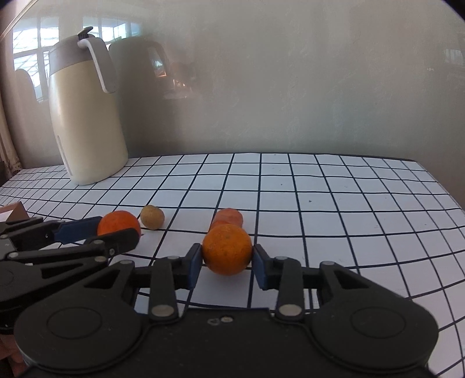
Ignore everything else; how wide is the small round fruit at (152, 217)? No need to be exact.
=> Around 3 centimeters.
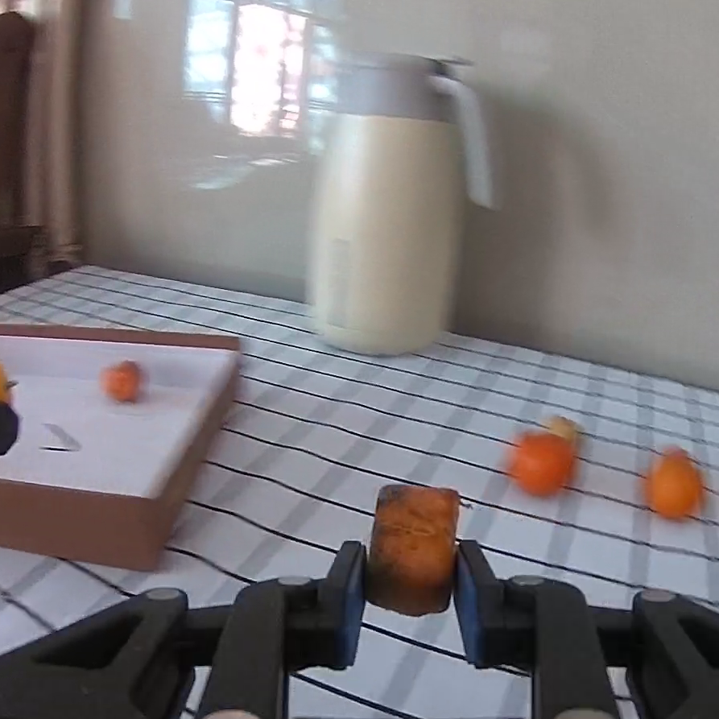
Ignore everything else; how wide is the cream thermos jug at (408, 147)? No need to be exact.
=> Around 13 centimeters.
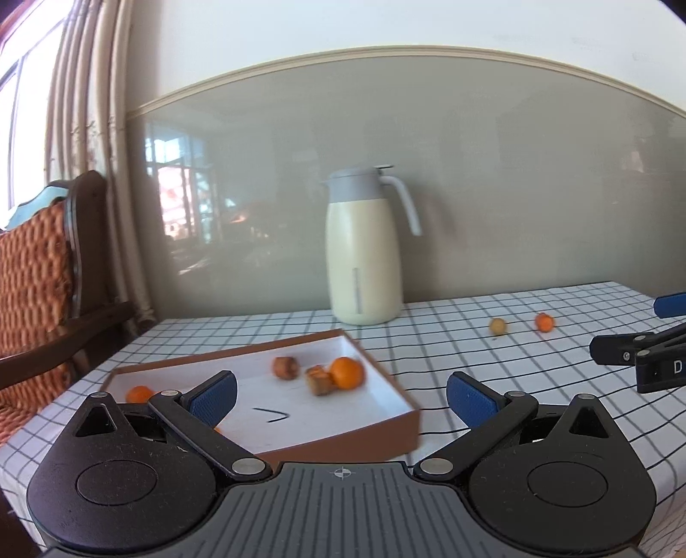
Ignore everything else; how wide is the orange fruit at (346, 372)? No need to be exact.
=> Around 4 centimeters.
